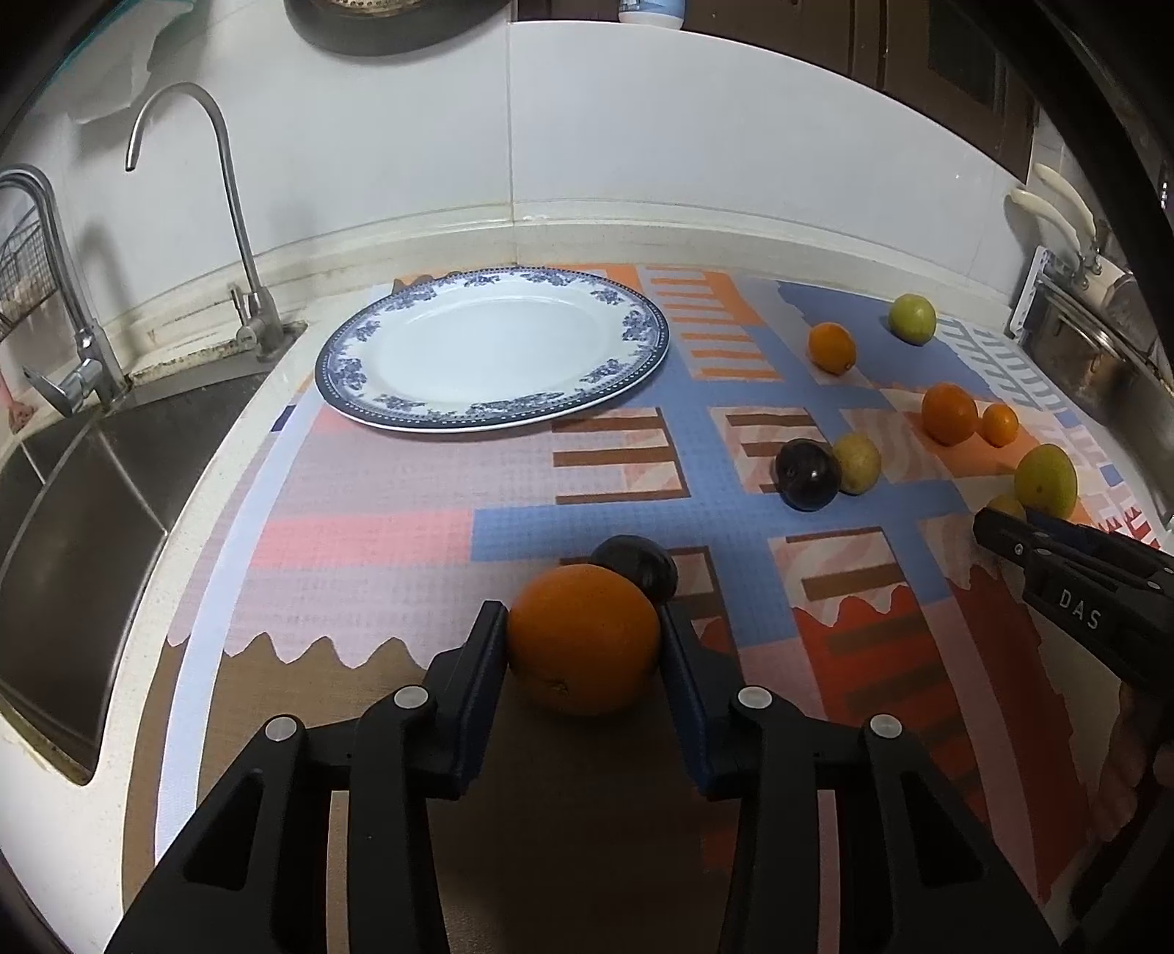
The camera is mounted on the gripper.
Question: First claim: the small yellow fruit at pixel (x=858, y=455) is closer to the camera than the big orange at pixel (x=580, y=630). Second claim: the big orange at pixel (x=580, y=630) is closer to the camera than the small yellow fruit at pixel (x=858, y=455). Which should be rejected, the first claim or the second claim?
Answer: The first claim

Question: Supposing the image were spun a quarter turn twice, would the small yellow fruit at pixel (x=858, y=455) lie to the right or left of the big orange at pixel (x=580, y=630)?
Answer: Left

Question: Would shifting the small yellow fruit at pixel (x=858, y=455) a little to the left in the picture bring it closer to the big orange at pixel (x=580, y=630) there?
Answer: Yes

